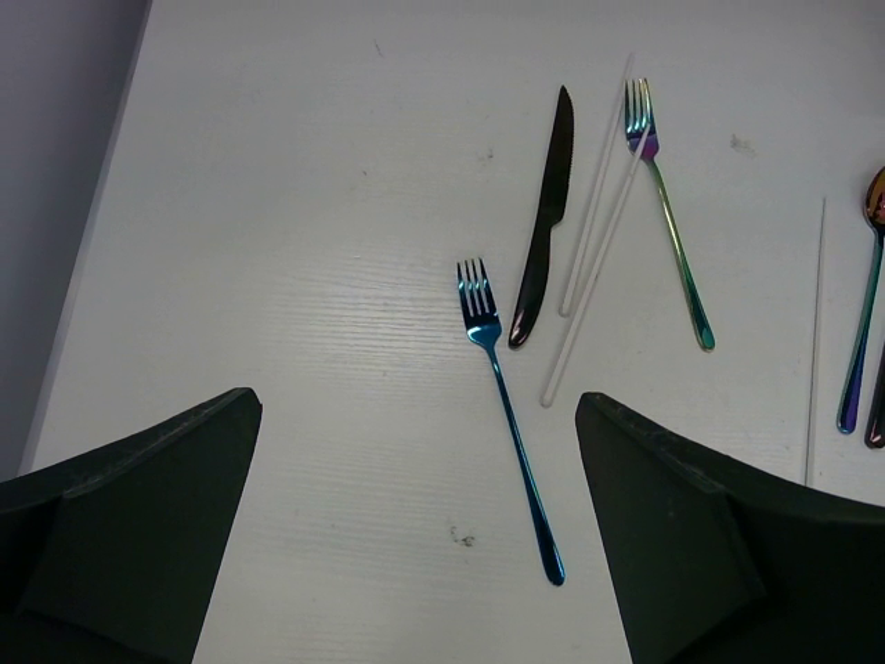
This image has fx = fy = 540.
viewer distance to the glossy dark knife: 16 in
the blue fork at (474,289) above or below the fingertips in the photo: above
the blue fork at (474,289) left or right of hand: right
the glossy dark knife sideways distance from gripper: 4 in to the right
